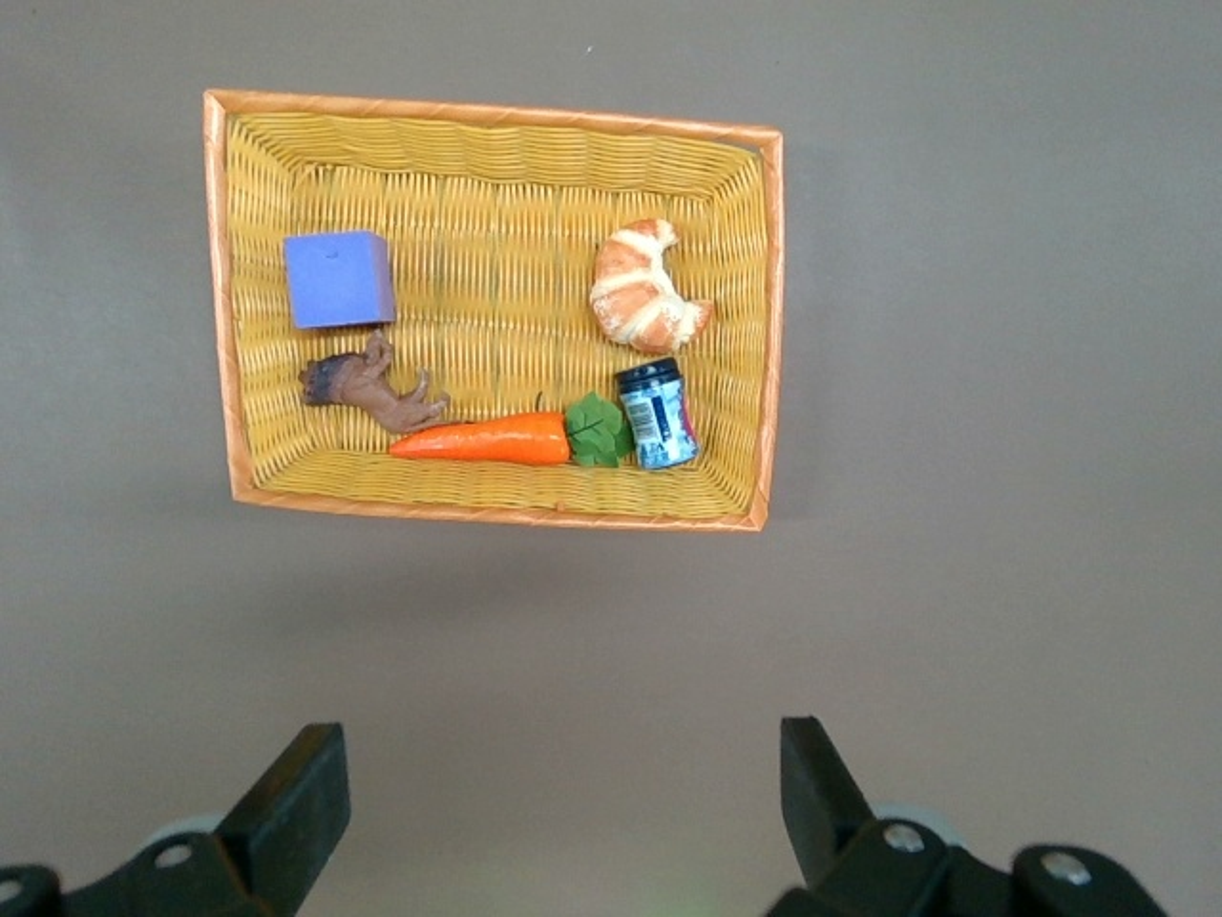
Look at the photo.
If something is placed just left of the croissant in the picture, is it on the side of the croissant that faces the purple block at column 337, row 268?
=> yes
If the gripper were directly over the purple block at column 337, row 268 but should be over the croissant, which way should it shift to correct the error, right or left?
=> right
